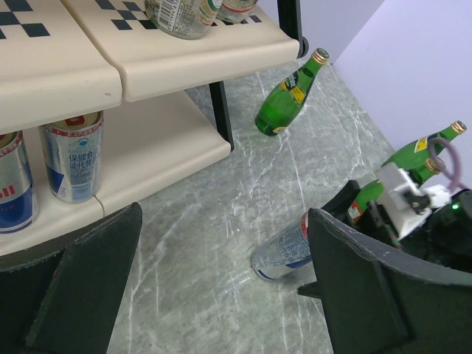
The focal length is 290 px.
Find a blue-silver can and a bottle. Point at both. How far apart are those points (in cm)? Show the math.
Blue-silver can: at (284, 254), depth ≈ 35.7 cm
Bottle: at (284, 102), depth ≈ 52.8 cm
Offset in the image plane ≈ 23.4 cm
Depth offset = 52.8 - 35.7 = 17.1 cm
Distance = sqrt(offset in the image plane^2 + depth offset^2) = sqrt(23.4^2 + 17.1^2) = 29.0 cm
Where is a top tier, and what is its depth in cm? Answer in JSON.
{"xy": [156, 63], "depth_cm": 21.4}
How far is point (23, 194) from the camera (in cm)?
26.0
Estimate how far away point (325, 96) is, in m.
0.80
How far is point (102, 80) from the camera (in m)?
0.18
